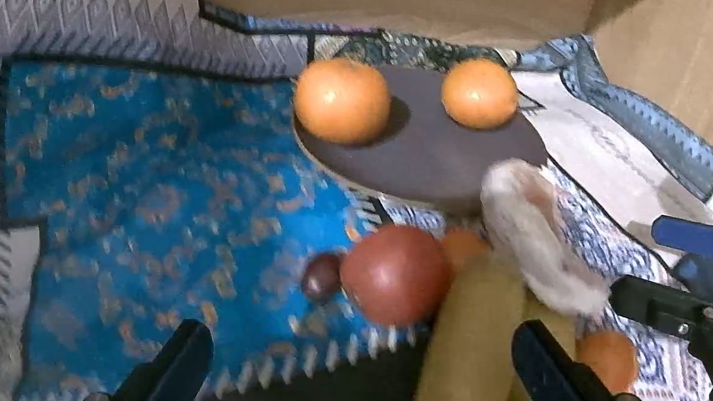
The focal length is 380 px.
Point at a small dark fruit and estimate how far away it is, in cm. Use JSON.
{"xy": [320, 274], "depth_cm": 18.2}
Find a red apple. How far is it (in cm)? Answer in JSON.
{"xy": [395, 272], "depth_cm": 15.6}
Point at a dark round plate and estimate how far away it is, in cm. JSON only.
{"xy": [424, 164], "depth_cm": 26.1}
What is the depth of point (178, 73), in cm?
22.4
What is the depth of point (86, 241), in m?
0.185
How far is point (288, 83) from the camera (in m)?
0.317
